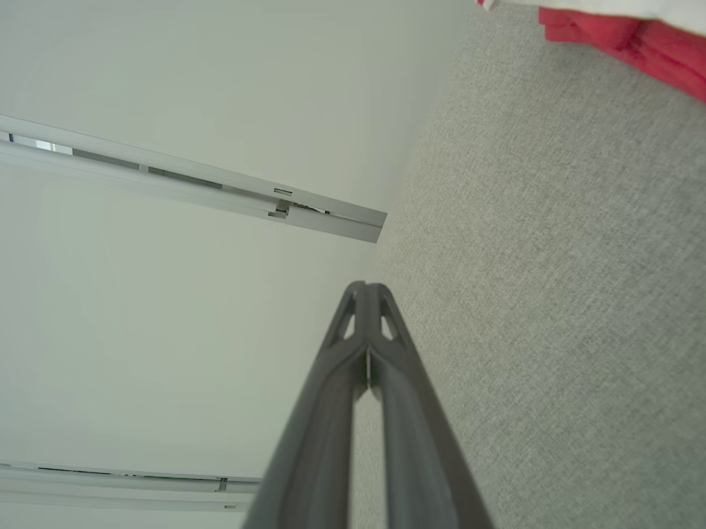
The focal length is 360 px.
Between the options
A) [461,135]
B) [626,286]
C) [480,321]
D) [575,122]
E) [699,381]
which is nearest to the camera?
[699,381]

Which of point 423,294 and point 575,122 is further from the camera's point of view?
point 423,294

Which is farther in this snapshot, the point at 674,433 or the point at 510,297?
the point at 510,297

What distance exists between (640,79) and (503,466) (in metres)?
0.18

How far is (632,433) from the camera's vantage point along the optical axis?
124 millimetres

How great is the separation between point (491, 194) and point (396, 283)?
141 millimetres

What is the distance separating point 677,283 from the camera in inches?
4.66

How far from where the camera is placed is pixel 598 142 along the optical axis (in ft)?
0.51

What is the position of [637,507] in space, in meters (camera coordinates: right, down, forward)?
(0.096, 0.082, 0.118)

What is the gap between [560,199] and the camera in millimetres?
171

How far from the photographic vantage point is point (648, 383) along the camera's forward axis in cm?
12.2

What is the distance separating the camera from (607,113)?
154mm

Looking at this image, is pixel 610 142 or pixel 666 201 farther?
pixel 610 142

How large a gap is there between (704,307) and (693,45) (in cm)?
8.7

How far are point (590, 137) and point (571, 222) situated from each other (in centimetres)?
3.9

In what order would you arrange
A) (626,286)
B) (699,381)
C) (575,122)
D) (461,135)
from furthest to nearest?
1. (461,135)
2. (575,122)
3. (626,286)
4. (699,381)

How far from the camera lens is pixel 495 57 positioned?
254 mm

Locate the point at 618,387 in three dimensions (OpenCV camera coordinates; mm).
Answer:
(98, 46, 131)

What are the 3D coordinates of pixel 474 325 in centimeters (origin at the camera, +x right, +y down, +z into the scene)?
(7.2, 3.6, 21.5)

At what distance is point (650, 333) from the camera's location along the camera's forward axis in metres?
0.12

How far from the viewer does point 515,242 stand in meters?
0.19

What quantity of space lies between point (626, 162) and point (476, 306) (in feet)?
0.35

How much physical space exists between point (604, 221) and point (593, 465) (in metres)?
0.10
